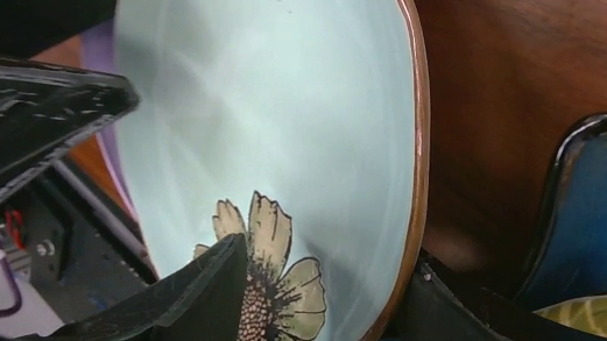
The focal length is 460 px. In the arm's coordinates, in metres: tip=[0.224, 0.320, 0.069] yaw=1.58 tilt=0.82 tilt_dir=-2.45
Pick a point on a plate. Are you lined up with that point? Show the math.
Plate: pixel (270, 49)
Where the gripper would land if it went straight down: (323, 238)
Error right in the picture ≈ -0.031 m
Error up in the picture ≈ 0.061 m
Picture right, in the arm's axes = (cos(yaw), sin(yaw)) = (cos(1.58), sin(1.58)) = (-0.009, 1.000)
Picture up, in the arm's axes = (-sin(yaw), cos(yaw)) = (-1.000, -0.009)
Move = error right × picture right + error up × picture up = -0.031 × (-0.009, 1.000) + 0.061 × (-1.000, -0.009) = (-0.061, -0.032) m
Goal = tip + move = (0.224, 0.320) + (-0.061, -0.032) = (0.163, 0.288) m
Distance to move = √((-0.061)² + (-0.032)²) = 0.069 m
Lined up (within 0.02 m)? 0.069 ≥ 0.02, so no
